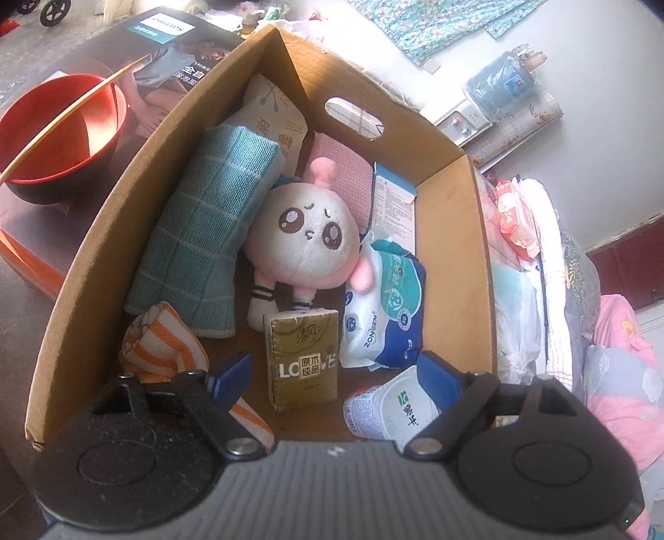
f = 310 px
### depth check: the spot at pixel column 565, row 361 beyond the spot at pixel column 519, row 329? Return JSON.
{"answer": true}

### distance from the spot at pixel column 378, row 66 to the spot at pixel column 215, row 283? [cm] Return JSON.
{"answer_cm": 191.0}

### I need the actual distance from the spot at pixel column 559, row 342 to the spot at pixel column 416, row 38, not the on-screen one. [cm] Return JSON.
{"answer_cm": 169.8}

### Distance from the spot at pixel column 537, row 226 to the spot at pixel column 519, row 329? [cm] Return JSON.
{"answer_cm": 49.3}

